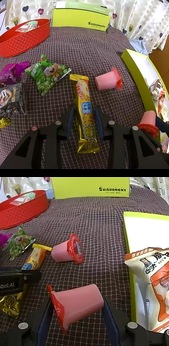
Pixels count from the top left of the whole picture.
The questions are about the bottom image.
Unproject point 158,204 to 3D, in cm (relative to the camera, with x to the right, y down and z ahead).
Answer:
(23.0, -17.5, 34.0)

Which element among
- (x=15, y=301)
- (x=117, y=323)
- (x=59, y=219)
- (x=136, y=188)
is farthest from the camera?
(x=136, y=188)

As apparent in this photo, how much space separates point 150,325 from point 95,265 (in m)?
0.117

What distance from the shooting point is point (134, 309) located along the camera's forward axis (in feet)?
0.392

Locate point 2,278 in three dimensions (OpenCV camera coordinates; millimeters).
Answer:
(-66, 13, 92)

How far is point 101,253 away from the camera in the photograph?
21.3cm

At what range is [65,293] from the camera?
0.339 feet

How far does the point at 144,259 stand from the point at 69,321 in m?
0.099

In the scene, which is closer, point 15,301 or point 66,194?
point 15,301

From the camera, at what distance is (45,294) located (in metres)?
0.175

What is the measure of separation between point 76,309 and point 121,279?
0.102m

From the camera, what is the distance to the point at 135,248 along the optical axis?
212mm

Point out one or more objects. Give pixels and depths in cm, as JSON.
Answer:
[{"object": "lime-green box tray", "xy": [155, 230], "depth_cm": 24.0}, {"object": "pink jelly cup", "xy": [80, 302], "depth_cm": 10.2}, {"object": "orange-and-white bag", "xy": [168, 278], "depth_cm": 11.3}]

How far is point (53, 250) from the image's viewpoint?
0.682 ft

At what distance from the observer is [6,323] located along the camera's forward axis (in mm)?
145

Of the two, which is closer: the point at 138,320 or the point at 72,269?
the point at 138,320

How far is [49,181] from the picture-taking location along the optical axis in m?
0.571

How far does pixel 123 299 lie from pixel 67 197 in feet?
1.344
